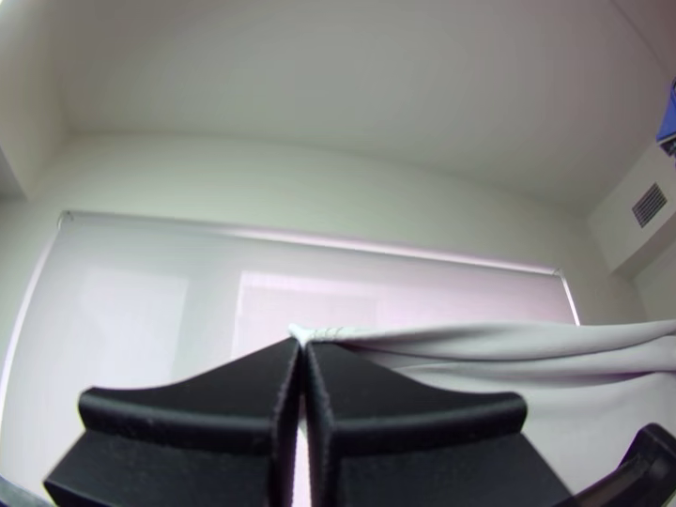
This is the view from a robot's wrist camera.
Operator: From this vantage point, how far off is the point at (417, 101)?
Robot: Roughly 89.3 cm.
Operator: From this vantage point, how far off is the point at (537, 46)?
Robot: Roughly 68.0 cm.
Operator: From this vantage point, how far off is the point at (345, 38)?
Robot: Roughly 74.2 cm.
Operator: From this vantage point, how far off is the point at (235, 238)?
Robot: Roughly 81.6 cm.
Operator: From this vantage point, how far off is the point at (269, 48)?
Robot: Roughly 75.8 cm.
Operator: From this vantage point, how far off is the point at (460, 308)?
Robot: Roughly 85.9 cm.
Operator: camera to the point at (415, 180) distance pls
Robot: Close to 106.0 cm.
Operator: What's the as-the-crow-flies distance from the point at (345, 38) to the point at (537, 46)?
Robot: 58.6 cm
